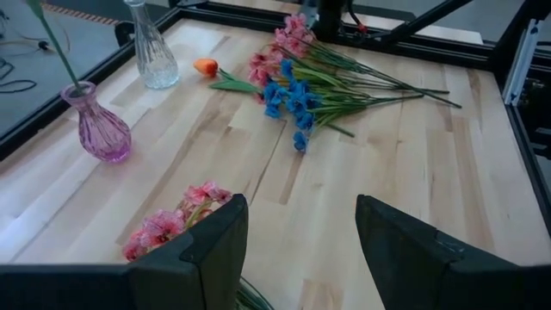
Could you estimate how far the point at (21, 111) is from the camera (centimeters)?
The camera is 170.8 centimeters from the point at (21, 111).

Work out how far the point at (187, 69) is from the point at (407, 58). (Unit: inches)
Best guess: 18.4 inches.

